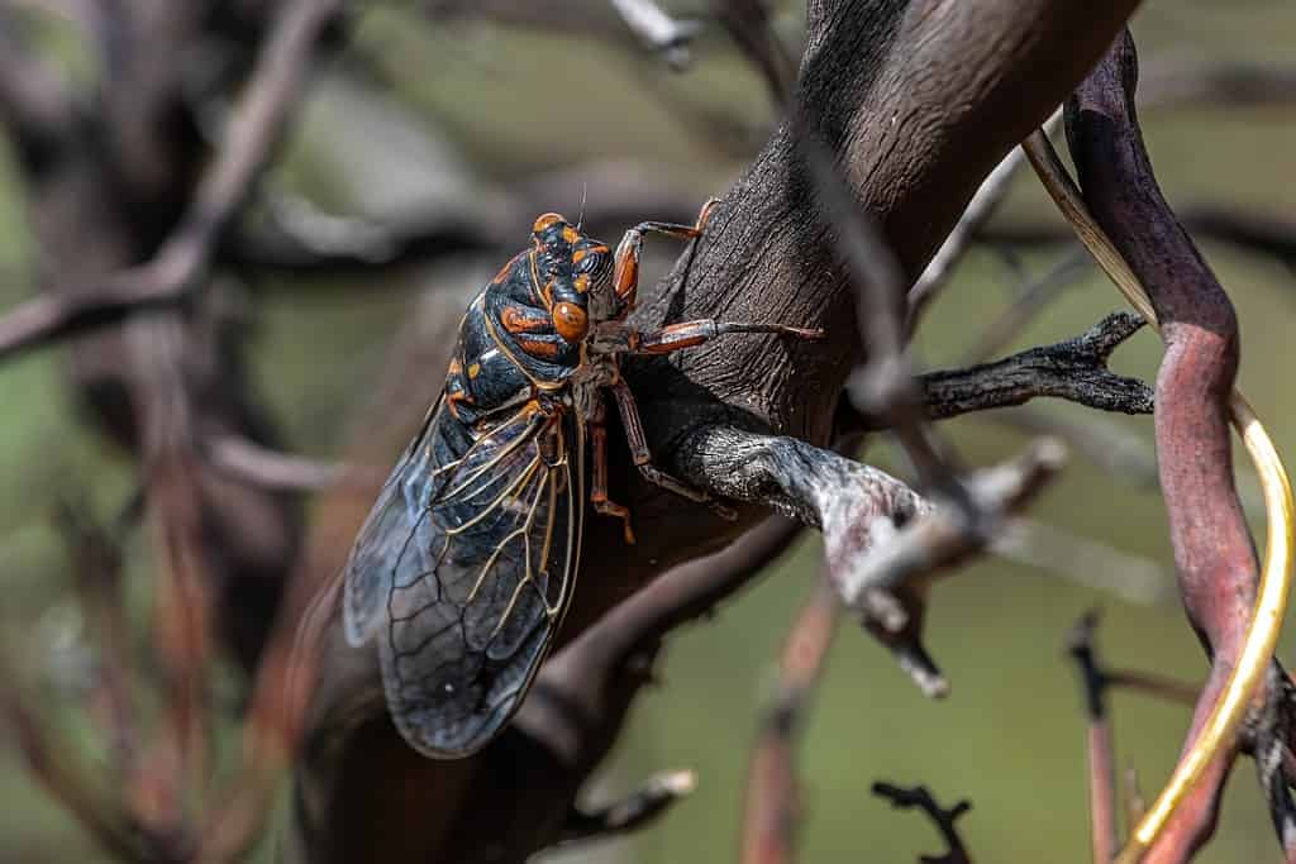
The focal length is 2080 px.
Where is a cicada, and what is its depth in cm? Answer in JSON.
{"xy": [506, 485], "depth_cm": 13.9}
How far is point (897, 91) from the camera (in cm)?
10.7
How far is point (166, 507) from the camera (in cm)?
19.0
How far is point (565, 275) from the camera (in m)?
0.141
